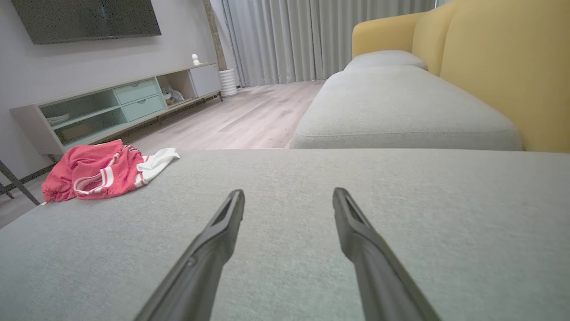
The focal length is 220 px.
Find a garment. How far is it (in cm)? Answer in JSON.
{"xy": [101, 170], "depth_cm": 39.8}
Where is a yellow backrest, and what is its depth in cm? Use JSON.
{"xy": [505, 63], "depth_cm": 59.7}
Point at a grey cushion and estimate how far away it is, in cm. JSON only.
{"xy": [386, 107], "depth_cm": 60.9}
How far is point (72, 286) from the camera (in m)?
0.218
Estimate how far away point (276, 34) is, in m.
3.408
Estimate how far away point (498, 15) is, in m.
0.650
